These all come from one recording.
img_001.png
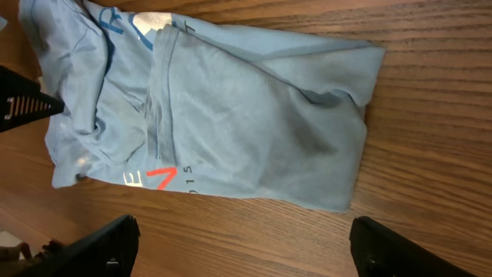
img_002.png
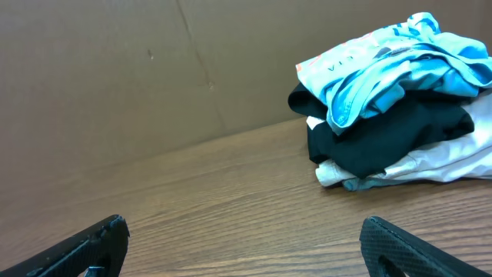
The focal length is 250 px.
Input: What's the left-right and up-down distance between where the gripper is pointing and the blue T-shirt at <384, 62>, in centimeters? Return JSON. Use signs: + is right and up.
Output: {"right_cm": 17.3, "up_cm": 2.9}
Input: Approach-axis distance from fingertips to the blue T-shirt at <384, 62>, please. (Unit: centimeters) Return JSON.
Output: {"result_cm": 24.8}
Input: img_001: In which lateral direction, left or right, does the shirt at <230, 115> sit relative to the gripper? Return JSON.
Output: {"result": "left"}
